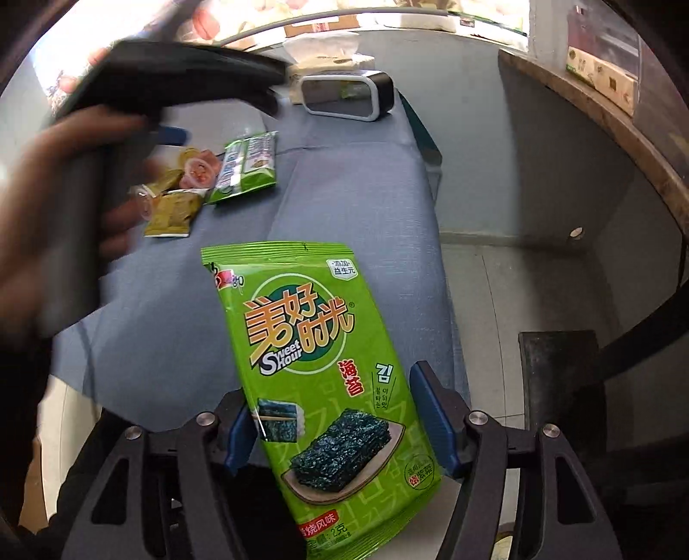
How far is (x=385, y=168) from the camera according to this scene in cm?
25.3

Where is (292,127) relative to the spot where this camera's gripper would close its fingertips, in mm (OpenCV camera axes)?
(-73, -288, 199)

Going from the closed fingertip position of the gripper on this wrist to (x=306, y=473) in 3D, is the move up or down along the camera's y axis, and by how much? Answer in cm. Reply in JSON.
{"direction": "down", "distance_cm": 2.3}

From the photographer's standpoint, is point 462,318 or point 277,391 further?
point 462,318

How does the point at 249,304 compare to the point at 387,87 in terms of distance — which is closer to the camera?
the point at 249,304

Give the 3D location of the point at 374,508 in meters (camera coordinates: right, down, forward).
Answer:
(0.013, 0.080, 0.076)

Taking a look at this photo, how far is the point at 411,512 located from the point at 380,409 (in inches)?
2.13

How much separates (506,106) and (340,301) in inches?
28.22

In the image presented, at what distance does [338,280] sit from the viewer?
121mm

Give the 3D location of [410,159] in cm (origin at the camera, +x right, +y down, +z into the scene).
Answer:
(7.7, -15.3, 25.9)

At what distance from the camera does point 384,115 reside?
31.4 cm

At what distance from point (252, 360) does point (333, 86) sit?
1.183ft

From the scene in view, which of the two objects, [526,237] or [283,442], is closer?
[283,442]

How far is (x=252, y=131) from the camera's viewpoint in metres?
0.288

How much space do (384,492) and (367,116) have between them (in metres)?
0.383

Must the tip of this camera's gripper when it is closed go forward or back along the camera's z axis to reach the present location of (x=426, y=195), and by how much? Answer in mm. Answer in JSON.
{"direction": "forward", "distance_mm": 98}

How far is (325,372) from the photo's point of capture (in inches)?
3.82

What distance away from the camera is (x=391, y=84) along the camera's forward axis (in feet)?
0.839

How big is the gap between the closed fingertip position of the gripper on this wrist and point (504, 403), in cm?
77.6

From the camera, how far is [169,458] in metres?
0.059

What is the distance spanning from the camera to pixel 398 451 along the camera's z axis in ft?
0.299

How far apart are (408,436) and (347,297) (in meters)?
0.067

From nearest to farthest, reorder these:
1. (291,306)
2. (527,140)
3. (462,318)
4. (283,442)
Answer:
(283,442), (291,306), (527,140), (462,318)

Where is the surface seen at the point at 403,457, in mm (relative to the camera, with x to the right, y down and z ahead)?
(25, 65, 91)

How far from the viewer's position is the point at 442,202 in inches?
30.24

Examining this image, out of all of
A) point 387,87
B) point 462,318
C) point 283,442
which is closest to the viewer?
point 283,442
